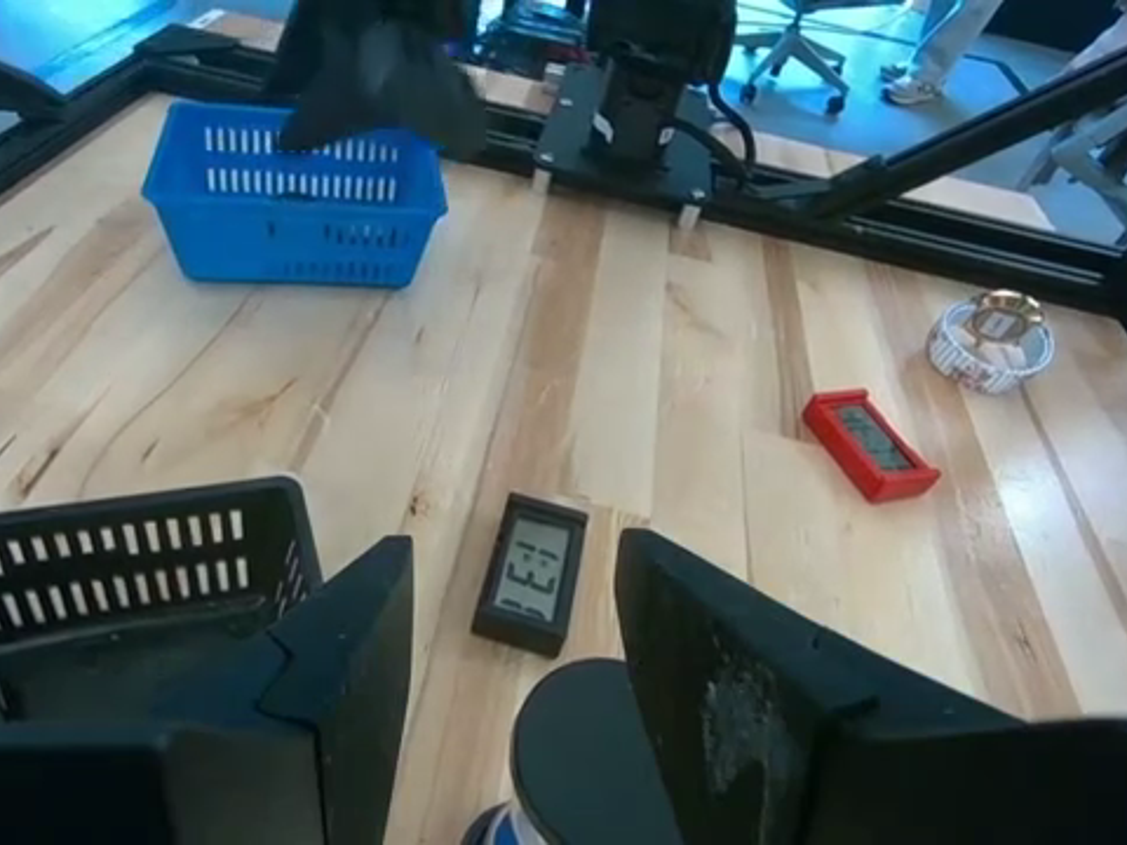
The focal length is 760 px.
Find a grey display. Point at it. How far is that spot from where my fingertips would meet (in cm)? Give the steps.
Where the fingertips would meet: pixel (523, 562), depth: about 11.0 cm
Grey display: pixel (538, 541), depth: about 31.1 cm
Forward = object depth - fingertip depth = 31.1 - 11.0 = 20.1 cm
Right of the fingertips: about 2.5 cm
Down from the fingertips: about 2.6 cm
Distance = sqrt(forward^2 + right^2 + down^2) = sqrt(20.1^2 + 2.5^2 + 2.6^2) = 20.4 cm
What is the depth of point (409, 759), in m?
0.254
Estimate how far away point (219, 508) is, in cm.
25.6
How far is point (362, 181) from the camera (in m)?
0.492
